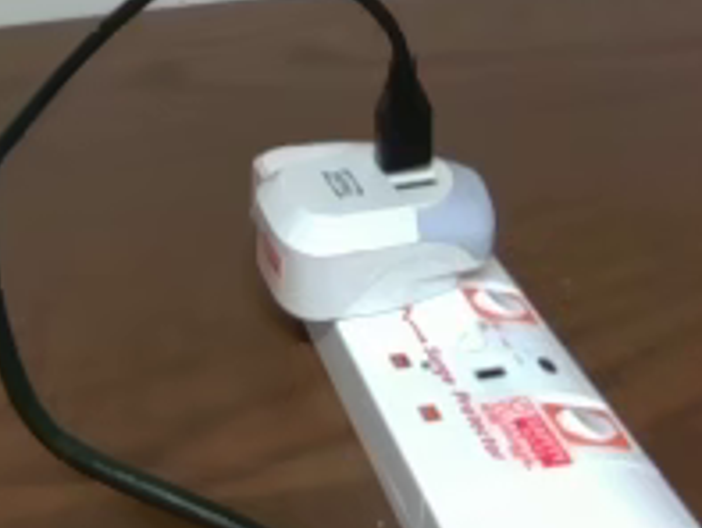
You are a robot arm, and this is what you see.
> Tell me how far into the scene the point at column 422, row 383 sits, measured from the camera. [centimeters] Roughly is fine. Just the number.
34
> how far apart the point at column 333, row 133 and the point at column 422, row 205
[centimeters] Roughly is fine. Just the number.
15
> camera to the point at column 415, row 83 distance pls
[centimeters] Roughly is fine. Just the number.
35
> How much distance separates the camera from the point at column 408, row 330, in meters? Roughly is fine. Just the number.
0.35
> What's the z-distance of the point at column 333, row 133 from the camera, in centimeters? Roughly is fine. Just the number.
50
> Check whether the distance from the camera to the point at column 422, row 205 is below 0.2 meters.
nope
